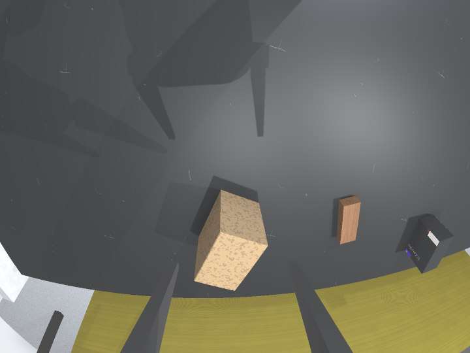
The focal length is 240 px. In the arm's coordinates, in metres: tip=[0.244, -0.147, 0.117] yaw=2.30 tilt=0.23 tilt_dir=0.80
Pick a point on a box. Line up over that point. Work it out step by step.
Box: at (230, 242)
Going straight down, the gripper lands at: (229, 171)
Error right in the picture ≈ -0.002 m
Error up in the picture ≈ -0.036 m
Picture right, in the arm's axes = (cos(yaw), sin(yaw)) = (cos(2.30), sin(2.30)) = (-0.666, 0.746)
Picture up, in the arm's axes = (-sin(yaw), cos(yaw)) = (-0.746, -0.666)
Move = error right × picture right + error up × picture up = -0.002 × (-0.666, 0.746) + (-0.036) × (-0.746, -0.666) = (0.028, 0.022) m
New position = tip + move = (0.244, -0.147) + (0.028, 0.022) = (0.272, -0.125) m
Length of the move = √(0.028² + 0.022²) = 0.036 m
Lined up before the move (within 0.02 m)? 0.036 ≥ 0.02, so no
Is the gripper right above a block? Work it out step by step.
Block: at (348, 219)
Going straight down, the gripper lands at: (229, 171)
Error right in the picture ≈ 0.160 m
Error up in the picture ≈ -0.068 m
Picture right, in the arm's axes = (cos(yaw), sin(yaw)) = (cos(2.30), sin(2.30)) = (-0.666, 0.746)
Picture up, in the arm's axes = (-sin(yaw), cos(yaw)) = (-0.746, -0.666)
Move = error right × picture right + error up × picture up = 0.160 × (-0.666, 0.746) + (-0.068) × (-0.746, -0.666) = (-0.056, 0.165) m
New position = tip + move = (0.244, -0.147) + (-0.056, 0.165) = (0.188, 0.018) m
Length of the move = √((-0.056)² + 0.165²) = 0.174 m
Lined up (within 0.02 m)? 0.174 ≥ 0.02, so no
